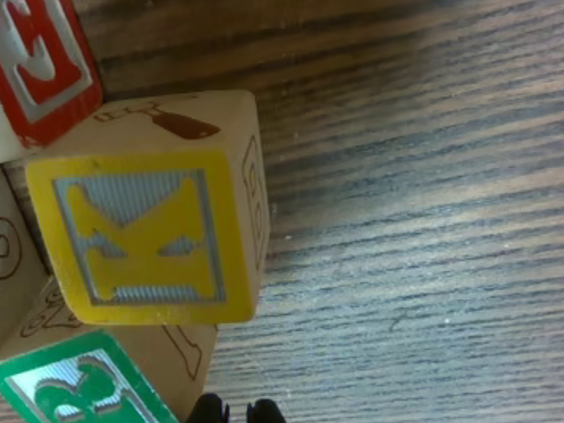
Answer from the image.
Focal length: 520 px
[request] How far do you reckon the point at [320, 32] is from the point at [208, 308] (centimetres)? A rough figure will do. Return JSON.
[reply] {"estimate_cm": 5}
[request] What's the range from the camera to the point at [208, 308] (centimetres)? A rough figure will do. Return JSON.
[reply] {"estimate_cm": 8}
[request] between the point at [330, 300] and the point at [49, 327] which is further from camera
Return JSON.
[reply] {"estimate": "point at [330, 300]"}
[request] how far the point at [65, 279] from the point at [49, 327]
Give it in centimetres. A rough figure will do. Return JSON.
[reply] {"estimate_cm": 2}
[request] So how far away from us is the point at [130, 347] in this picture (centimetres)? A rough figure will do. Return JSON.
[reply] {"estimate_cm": 9}
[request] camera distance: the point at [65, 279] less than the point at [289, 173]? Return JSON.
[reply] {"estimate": true}
